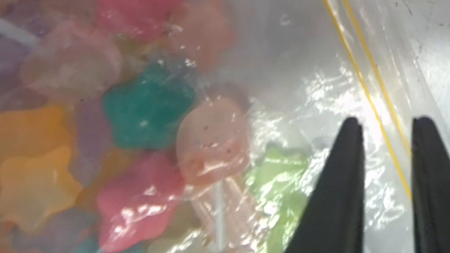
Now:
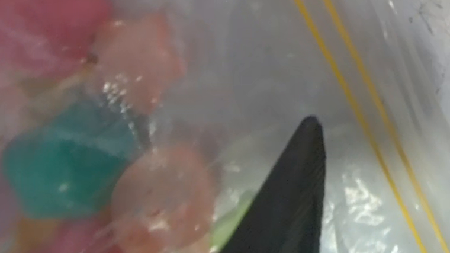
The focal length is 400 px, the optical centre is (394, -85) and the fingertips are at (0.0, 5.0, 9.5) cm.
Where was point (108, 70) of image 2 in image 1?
[179, 39]
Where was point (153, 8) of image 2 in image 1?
out of view
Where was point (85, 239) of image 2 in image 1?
[157, 165]
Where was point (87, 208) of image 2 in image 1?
[160, 141]
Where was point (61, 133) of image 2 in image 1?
[146, 82]
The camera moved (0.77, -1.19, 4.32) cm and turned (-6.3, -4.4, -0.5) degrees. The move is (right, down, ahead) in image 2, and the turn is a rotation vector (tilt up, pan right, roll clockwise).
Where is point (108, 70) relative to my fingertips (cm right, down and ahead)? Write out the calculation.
In image 1: (179, 39)
Lens distortion: small
Without the rotation = (179, 39) rotated by (6.3, 4.4, 0.5) degrees = (221, -13)
Shift in x = 221 - 108 = 113 px
Pixels from centre = 221 - 394 = -173 px
Depth = (focal length * move right - pixels from centre * move ahead) / shift = (400 * 0.77 - (-173) * 4.32) / 113 = (308 - (-747.36)) / 113 = 1055.36 / 113 = 9.3 cm
Right of the camera: about -6.6 cm
Down from the camera: about 3.4 cm
Offset = (right, down, depth) - fingertips = (-6.6, 3.4, 9.3) - (0.0, 5.0, 9.5) = (-6.6, -1.6, -0.2) cm
Would the fingertips close on that exact spot? no
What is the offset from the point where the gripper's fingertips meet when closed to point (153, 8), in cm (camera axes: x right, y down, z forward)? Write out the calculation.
In image 1: out of view, so can't triangulate
Depth: about 9.5 cm
Right of the camera = (x - centre x) * depth / focal length = (153 - 394) * 9.5 / 400 = -5.7 cm
Down from the camera = (y - centre y) * depth / focal length = (8 - (-85)) * 9.5 / 400 = 2.2 cm
Offset = (right, down, depth) - fingertips = (-5.7, 2.2, 9.5) - (0.0, 5.0, 9.5) = (-5.7, -2.8, 0.0) cm
Would the fingertips close on that exact spot? no
